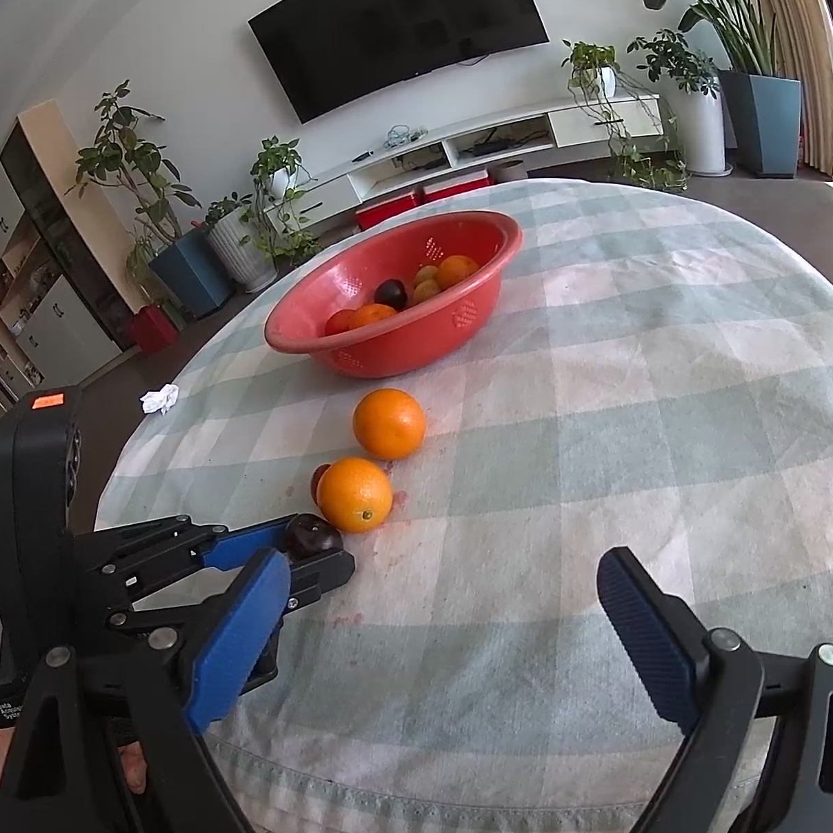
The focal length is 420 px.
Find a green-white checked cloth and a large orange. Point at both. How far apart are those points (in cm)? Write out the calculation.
Green-white checked cloth: pixel (667, 388), depth ~ 19.6 cm
Large orange: pixel (387, 422), depth ~ 21.3 cm
Gap across the image ~ 14.5 cm
Depth gap = 21.3 - 19.6 = 1.7 cm
Straight-line distance = sqrt(gap across the image**2 + depth gap**2) = sqrt(14.5**2 + 1.7**2) = 14.6 cm
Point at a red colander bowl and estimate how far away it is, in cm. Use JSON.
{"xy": [398, 344], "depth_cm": 24.0}
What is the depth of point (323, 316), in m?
0.335
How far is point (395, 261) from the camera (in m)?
0.358
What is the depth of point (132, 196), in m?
2.000
